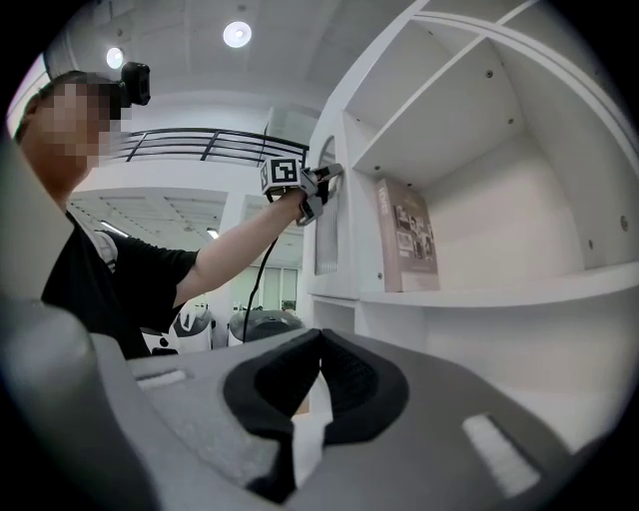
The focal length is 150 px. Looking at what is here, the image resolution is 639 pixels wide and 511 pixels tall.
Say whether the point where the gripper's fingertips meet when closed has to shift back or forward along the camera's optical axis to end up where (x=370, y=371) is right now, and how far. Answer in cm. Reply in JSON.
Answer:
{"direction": "back", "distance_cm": 4.9}

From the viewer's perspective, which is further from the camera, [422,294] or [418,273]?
[418,273]

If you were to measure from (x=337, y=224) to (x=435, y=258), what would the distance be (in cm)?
28.6

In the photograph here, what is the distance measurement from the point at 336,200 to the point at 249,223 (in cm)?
24.1

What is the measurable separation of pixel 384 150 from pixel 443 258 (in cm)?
31.4

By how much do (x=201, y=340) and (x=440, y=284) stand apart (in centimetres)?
122.4

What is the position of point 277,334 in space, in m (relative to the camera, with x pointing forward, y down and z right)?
(0.835, 0.489, -0.263)

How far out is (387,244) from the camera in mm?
322

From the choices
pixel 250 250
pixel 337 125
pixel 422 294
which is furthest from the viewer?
pixel 337 125

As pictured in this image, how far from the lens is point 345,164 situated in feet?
1.191

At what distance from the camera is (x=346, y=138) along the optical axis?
38.7 centimetres

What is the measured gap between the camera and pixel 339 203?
373mm

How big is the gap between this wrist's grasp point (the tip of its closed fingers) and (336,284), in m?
0.246

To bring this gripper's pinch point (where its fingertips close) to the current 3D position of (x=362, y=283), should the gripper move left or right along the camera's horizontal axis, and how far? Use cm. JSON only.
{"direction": "right", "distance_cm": 9.4}

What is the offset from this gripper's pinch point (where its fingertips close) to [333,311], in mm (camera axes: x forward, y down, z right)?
(435, 162, 57)

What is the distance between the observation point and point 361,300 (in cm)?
27.9

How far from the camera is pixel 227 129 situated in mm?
2077

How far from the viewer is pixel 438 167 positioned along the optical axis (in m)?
0.303

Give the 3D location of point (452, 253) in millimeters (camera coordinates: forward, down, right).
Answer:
(315, -3, 340)

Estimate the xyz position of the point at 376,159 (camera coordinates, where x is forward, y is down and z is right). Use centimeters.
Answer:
(31.8, -23.1, 13.7)

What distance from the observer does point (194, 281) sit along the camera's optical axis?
0.226 metres

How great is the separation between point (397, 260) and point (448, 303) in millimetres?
169

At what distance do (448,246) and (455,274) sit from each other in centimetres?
7.8

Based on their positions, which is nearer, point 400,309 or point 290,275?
point 400,309

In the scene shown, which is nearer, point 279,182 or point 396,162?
point 279,182

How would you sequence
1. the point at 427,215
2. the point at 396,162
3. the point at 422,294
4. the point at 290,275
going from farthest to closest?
the point at 290,275
the point at 427,215
the point at 396,162
the point at 422,294

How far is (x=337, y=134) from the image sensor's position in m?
0.430
